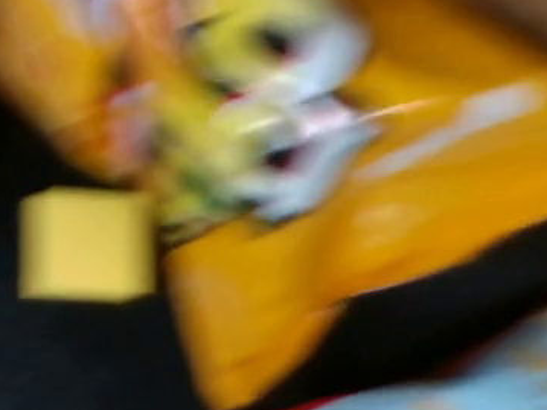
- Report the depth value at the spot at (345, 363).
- 319 mm
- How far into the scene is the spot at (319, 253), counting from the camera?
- 263 mm
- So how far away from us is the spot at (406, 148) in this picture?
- 249 mm
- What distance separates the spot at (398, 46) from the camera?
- 250 mm
